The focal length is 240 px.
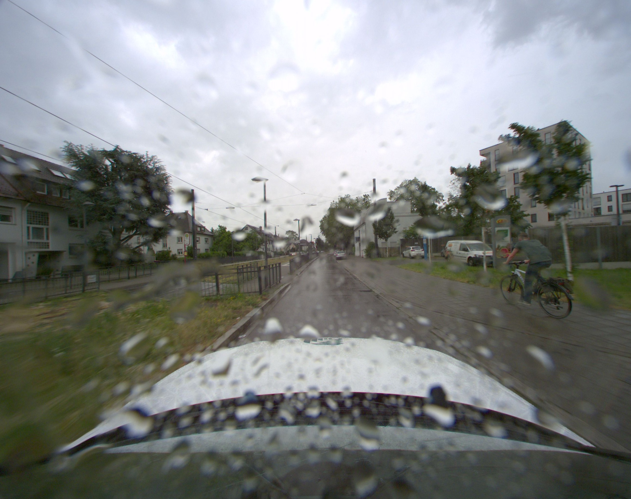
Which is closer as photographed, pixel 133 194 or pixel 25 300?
pixel 25 300

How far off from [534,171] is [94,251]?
3380 centimetres

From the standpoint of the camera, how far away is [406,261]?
2203 centimetres

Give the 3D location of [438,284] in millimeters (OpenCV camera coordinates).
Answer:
(4540, 1389, 9014)

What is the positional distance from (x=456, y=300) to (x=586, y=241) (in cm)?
1422

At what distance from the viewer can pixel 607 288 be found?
6769 millimetres

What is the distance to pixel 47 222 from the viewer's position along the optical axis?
838 inches

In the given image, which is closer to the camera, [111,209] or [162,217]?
[111,209]

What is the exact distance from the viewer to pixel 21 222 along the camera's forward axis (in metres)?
19.3

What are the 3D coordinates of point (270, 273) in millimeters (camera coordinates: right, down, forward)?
(-1998, 1019, 9586)

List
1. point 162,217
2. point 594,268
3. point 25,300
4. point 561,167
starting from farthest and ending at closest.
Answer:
point 162,217 → point 594,268 → point 25,300 → point 561,167

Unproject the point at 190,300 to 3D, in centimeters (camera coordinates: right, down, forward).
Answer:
(-437, 173, 798)

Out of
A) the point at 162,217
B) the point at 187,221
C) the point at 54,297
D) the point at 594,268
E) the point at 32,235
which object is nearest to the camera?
the point at 54,297

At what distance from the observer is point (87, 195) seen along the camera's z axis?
21.8m

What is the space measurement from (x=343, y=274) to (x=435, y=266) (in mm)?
6133

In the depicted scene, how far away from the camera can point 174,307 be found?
5350 millimetres

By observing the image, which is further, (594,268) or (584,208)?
(584,208)

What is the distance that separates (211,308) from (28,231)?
26710 mm

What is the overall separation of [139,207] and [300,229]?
16.6 m

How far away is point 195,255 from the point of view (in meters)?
35.1

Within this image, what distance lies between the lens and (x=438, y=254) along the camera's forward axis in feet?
105

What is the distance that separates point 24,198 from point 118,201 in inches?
245

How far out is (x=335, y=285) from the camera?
10550 mm
